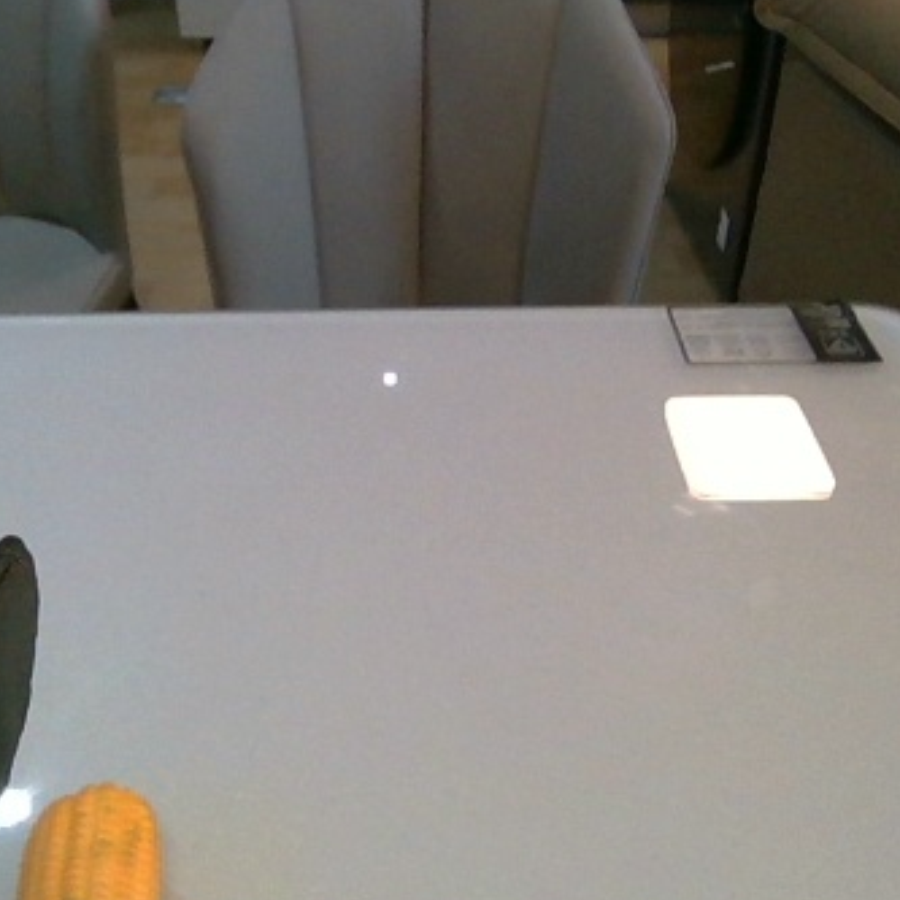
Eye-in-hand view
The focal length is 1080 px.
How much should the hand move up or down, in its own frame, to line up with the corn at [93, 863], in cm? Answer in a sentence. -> The up/down offset of the corn at [93, 863] from the tool axis, in the gripper's own frame, is 26 centimetres down.
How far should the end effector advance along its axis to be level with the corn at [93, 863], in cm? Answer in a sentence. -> Counting only the direction the gripper points, the corn at [93, 863] is ahead of the jaw tips by 15 centimetres.
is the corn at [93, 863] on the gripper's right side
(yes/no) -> no
